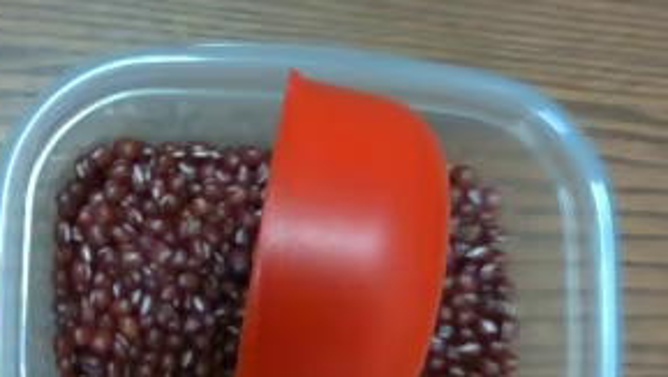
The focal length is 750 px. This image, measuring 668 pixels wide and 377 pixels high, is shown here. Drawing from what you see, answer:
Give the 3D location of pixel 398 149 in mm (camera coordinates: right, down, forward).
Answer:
(10, -6, 130)

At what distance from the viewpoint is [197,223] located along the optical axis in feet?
0.711

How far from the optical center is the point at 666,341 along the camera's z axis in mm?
290

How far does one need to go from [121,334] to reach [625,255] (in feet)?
0.622

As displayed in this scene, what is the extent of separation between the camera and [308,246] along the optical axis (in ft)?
0.384

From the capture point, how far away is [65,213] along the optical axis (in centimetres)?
19.8

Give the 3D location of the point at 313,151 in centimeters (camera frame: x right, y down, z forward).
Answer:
(-0.4, -0.6, 12.3)

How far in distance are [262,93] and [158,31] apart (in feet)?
0.260

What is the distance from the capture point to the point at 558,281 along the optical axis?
0.212 meters

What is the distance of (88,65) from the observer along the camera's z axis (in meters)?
0.171

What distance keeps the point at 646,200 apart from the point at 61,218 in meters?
0.215

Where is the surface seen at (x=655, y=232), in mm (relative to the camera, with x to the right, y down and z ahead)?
(120, 17, 296)

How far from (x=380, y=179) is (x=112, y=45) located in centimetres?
15.5

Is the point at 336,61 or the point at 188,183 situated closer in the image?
the point at 336,61

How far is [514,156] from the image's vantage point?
8.57 inches

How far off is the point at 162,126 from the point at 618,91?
18.3 centimetres

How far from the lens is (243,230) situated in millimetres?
222

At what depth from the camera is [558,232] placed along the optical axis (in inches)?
8.38

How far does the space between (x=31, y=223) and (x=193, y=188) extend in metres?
0.058
